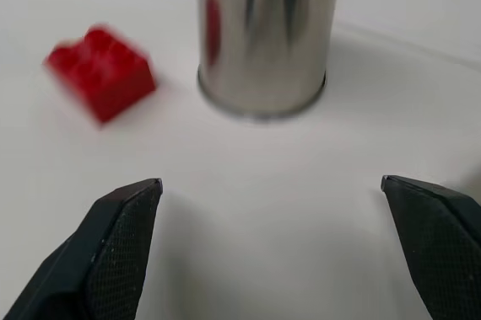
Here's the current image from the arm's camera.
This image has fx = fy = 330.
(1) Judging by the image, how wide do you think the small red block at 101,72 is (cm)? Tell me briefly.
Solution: The true width of the small red block at 101,72 is 3.7 cm.
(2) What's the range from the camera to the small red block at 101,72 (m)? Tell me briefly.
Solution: The distance from the camera to the small red block at 101,72 is 0.144 m.
